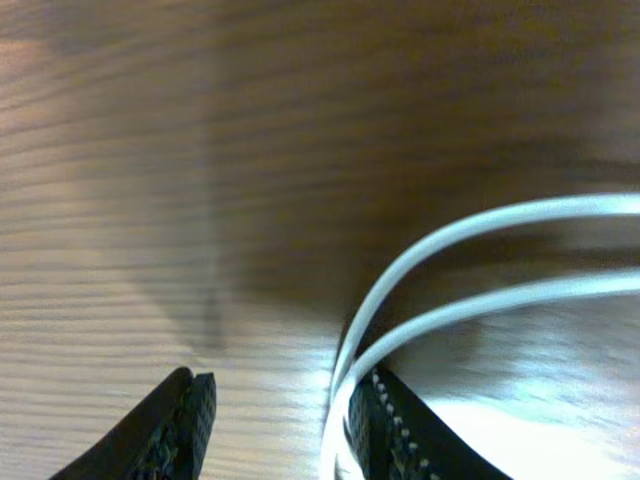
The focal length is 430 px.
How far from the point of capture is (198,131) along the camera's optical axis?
3.26 inches

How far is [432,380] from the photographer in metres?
0.093

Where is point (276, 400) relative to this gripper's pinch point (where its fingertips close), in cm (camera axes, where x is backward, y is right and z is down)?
(-0.8, -0.1, 0.4)

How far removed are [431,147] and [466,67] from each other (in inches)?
0.53

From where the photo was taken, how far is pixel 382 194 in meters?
0.081

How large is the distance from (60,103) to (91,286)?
0.043 m

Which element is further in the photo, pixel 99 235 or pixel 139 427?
pixel 99 235

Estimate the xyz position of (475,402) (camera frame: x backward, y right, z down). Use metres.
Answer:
(-0.093, 0.032, 0.034)

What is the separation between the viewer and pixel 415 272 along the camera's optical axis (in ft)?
0.280

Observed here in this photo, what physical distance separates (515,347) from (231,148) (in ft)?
0.220

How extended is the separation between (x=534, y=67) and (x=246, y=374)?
0.275 ft

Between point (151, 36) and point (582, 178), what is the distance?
7.9cm

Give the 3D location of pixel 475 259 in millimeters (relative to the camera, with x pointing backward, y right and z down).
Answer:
(-82, 28, 4)

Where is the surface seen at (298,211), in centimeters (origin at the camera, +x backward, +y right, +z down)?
(-8.5, -0.5, -0.6)

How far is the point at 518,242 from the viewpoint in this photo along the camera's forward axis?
0.080 meters

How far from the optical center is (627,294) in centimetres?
8.0

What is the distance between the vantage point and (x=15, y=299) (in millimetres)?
107

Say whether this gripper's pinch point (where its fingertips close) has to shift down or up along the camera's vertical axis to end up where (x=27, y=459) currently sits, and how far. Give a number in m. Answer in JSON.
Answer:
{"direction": "down", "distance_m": 0.037}

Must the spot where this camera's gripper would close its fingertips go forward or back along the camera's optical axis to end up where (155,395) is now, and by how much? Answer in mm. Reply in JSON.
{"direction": "back", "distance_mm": 19}

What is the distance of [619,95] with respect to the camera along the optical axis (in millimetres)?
69

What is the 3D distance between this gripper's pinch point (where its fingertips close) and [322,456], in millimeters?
24

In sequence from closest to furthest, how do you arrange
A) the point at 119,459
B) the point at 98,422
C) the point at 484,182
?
the point at 119,459 < the point at 484,182 < the point at 98,422

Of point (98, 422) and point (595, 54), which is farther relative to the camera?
point (98, 422)

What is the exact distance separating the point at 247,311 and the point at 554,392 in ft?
0.210

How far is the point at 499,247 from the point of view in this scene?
81 millimetres

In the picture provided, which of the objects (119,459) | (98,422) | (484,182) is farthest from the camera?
(98,422)

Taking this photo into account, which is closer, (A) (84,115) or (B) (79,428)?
(A) (84,115)
